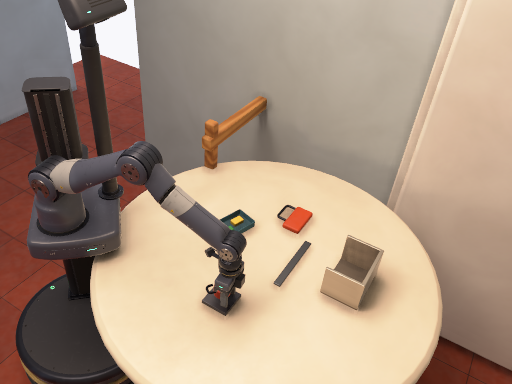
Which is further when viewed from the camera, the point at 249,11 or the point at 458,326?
the point at 458,326

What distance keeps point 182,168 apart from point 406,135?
137.2cm

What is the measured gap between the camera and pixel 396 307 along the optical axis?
59.14 inches

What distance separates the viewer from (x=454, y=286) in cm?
210.1

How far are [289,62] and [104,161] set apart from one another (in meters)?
1.07

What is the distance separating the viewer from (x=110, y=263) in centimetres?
155.1

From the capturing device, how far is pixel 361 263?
5.250 ft

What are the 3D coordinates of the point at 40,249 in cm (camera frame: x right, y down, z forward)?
(-67.8, 18.1, 146.5)

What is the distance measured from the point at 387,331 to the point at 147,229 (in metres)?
0.89

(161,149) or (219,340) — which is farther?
(161,149)

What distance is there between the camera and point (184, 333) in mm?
1367

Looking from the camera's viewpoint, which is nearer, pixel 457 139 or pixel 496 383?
pixel 457 139

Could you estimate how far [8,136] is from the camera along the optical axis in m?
3.39

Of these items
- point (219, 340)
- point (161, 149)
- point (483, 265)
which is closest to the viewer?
point (219, 340)

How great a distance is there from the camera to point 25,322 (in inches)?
75.77

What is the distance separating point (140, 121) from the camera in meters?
3.69

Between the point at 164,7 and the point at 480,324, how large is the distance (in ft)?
6.89

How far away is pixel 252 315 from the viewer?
1.44 meters

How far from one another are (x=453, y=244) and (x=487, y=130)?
54.7 cm

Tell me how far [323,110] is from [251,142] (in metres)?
0.47

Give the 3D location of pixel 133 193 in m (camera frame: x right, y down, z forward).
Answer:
(-0.791, 0.010, 3.007)

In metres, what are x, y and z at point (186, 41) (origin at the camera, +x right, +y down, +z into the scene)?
(-0.340, -0.736, 2.279)

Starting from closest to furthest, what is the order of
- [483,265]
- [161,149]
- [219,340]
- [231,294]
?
[219,340]
[231,294]
[483,265]
[161,149]
